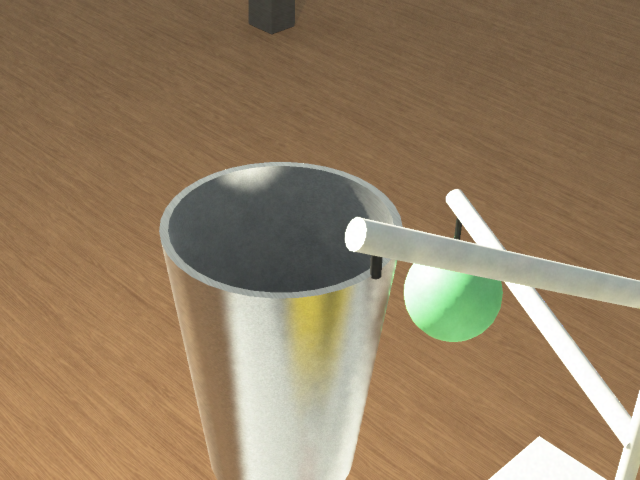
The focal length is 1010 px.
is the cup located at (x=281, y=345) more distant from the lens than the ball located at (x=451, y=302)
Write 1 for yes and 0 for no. 0
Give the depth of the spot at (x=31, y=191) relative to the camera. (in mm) 2546 mm.
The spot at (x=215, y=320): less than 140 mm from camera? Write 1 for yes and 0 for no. 0
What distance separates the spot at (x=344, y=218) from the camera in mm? 382 mm.
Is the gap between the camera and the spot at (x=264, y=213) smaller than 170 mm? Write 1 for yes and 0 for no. 0
